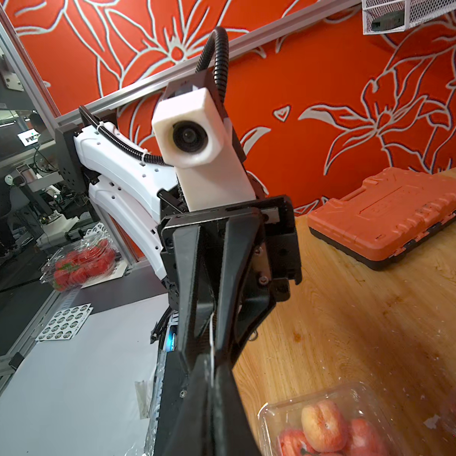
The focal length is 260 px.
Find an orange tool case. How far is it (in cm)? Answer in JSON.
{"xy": [404, 203], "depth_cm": 51.9}
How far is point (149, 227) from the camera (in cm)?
42.5
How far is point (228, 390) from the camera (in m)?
0.075
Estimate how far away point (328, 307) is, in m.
0.448
